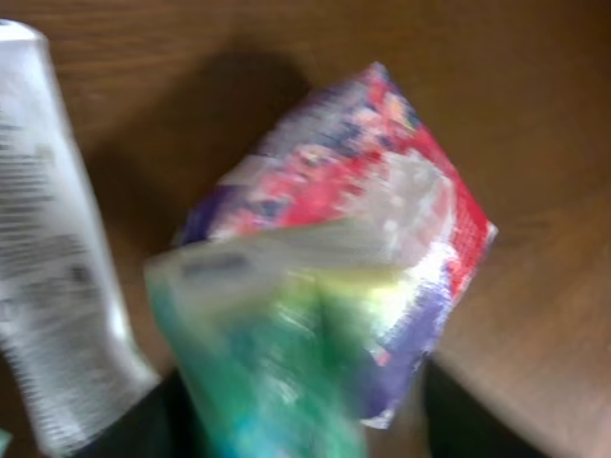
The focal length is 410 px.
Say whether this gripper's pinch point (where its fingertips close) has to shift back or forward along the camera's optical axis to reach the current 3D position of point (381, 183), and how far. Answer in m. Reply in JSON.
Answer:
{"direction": "forward", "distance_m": 0.087}

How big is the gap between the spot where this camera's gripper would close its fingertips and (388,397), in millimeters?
109

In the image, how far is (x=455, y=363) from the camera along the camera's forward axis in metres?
0.292

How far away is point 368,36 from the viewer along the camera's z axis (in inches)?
10.81

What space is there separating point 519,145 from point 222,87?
0.275 m

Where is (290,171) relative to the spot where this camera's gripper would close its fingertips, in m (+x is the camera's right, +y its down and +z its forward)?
(-0.005, -0.057, 0.071)

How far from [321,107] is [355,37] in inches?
4.40

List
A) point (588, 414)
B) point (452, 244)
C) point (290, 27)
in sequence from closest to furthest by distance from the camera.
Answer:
point (452, 244) < point (290, 27) < point (588, 414)

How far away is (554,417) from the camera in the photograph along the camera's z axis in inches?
13.97

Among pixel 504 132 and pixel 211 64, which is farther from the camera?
pixel 504 132

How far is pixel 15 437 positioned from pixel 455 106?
32.8 cm

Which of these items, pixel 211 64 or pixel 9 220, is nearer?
pixel 9 220

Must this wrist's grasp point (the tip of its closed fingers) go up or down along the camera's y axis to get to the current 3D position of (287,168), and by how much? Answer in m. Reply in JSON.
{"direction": "up", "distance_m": 0.058}

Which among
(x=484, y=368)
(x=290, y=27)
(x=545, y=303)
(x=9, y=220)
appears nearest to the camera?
(x=9, y=220)

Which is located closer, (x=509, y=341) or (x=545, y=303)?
(x=509, y=341)

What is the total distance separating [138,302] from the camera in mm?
185

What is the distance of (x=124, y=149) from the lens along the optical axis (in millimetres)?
187

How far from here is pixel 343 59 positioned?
26.1 cm

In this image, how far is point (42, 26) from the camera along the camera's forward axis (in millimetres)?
174

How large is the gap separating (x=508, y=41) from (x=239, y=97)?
28.1 cm

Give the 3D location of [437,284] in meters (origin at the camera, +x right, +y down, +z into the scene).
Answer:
(0.064, 0.027, 0.199)

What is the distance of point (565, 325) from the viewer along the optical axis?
1.237 feet

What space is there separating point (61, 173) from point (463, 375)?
0.921ft

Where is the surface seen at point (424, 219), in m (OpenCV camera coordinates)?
(0.056, -0.005, 0.196)

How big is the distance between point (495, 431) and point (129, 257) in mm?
165

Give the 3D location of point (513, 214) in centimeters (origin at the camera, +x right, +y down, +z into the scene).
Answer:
(17.6, -1.2, 34.7)

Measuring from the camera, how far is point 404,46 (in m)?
0.292
